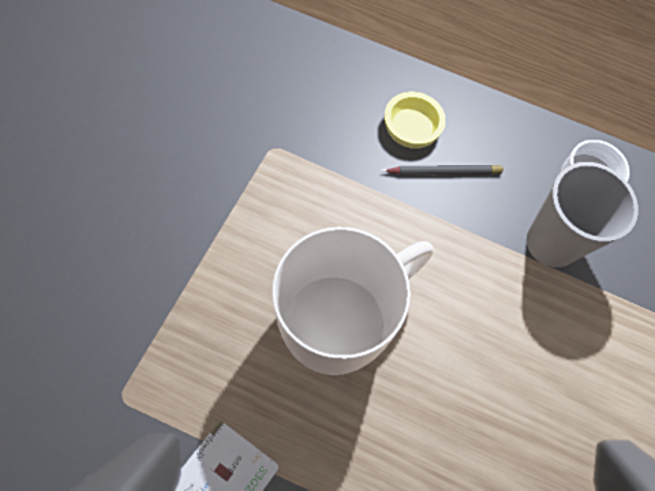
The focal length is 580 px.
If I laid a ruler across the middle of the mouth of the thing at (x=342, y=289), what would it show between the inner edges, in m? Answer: 0.086
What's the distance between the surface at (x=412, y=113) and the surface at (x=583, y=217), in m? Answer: 0.179
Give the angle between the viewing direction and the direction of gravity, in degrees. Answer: 23
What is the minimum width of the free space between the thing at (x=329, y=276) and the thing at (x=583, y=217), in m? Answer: 0.094
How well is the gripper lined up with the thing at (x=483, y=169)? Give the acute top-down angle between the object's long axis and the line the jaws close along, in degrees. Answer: 6
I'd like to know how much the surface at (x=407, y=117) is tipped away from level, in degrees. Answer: 1
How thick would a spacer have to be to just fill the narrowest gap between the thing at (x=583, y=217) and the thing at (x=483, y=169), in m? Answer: 0.052
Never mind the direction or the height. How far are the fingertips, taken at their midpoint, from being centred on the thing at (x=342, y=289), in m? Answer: 0.114
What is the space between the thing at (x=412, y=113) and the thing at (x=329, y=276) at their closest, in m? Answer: 0.116
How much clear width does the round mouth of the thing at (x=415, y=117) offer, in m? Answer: 0.045
